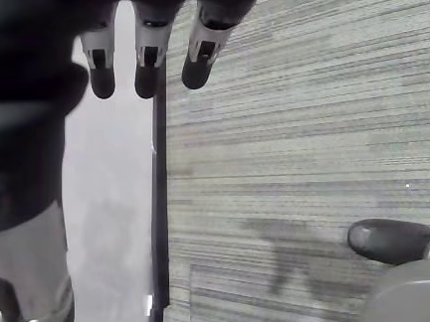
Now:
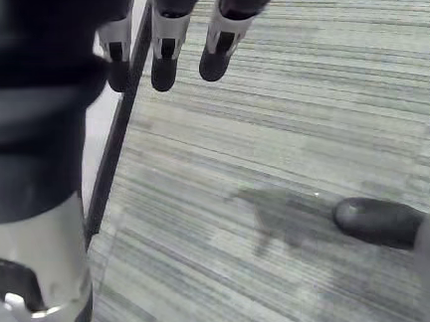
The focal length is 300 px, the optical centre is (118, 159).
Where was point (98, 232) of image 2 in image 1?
[169, 302]
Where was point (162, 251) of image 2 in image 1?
[254, 304]
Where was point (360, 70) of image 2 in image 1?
[391, 56]
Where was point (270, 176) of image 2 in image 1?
[346, 182]
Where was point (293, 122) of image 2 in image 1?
[346, 123]
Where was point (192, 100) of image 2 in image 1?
[228, 134]
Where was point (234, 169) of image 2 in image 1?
[302, 187]
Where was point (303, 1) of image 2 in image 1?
[304, 18]
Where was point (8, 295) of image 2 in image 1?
on the gripper
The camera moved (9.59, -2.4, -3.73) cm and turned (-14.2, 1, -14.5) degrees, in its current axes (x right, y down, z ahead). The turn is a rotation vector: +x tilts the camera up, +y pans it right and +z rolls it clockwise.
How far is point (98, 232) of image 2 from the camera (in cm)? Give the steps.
Match in image 1: (169, 302)
Lens distortion: small
Corrected for the turn = (169, 302) rotated by (14.2, -1, 14.5) degrees = (134, 226)
Shift in x = 134 − 98 = 36 px
Pixels from centre = 134 − 118 = 16 px
Depth = (focal length × move right − pixels from centre × move ahead) ÷ shift = (300 × 9.59 − 16 × (-3.73)) ÷ 36 = (2877 − (-59.68)) ÷ 36 = 2936.68 ÷ 36 = 81.6 cm
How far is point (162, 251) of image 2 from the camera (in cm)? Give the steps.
Match in image 1: (254, 304)
Lens distortion: small
Corrected for the turn = (254, 304) rotated by (14.2, -1, 14.5) degrees = (208, 246)
Shift in x = 208 − 162 = 46 px
Pixels from centre = 208 − 118 = 90 px
Depth = (focal length × move right − pixels from centre × move ahead) ÷ shift = (300 × 9.59 − 90 × (-3.73)) ÷ 46 = (2877 − (-335.7)) ÷ 46 = 3212.7 ÷ 46 = 69.8 cm
